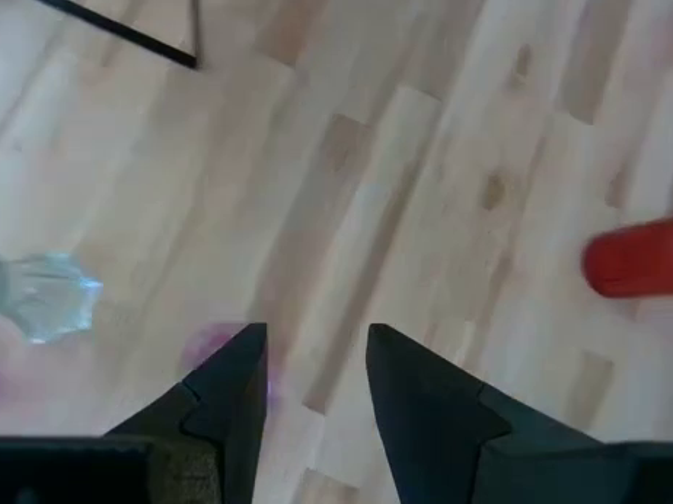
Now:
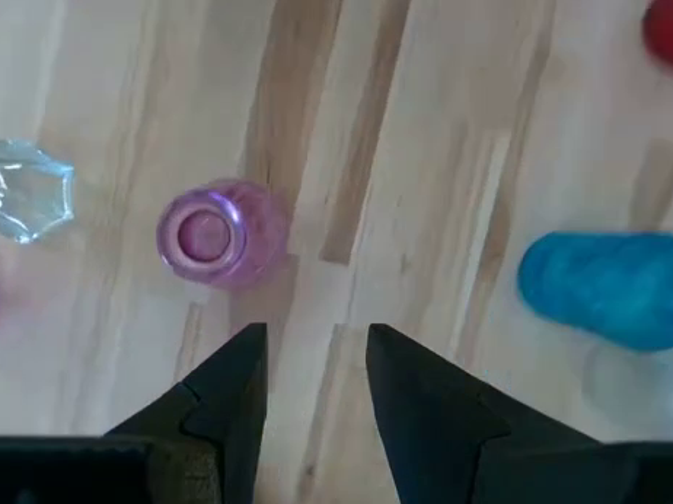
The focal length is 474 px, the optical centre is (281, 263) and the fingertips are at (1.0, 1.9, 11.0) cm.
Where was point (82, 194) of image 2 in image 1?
[102, 309]
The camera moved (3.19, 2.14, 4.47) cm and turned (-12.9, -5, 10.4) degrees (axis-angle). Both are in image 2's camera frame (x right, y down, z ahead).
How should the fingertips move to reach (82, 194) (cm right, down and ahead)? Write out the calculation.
Same point in image 1: (102, 309)
Lens distortion: small
Corrected for the turn = (102, 309) rotated by (12.9, 5, -10.4) degrees = (150, 230)
Shift in x = 150 - 82 = 68 px
Pixels from centre = 150 - 281 = -131 px
Depth = (focal length × move right - pixels from centre × move ahead) / shift = (474 × 3.19 - (-131) × 4.47) / 68 = (1512.06 - (-585.57)) / 68 = 2097.63 / 68 = 30.8 cm
Right of the camera = (x - centre x) × depth / focal length = (82 - 281) × 30.8 / 474 = -12.9 cm
Down from the camera = (y - centre y) × depth / focal length = (194 - 263) × 30.8 / 474 = -4.5 cm
From the fingertips = (right, down, depth) - fingertips = (-12.9, -4.5, 30.8) - (1.0, 1.9, 11.0) = (-13.9, -6.4, 19.8) cm
Between the fingers? no
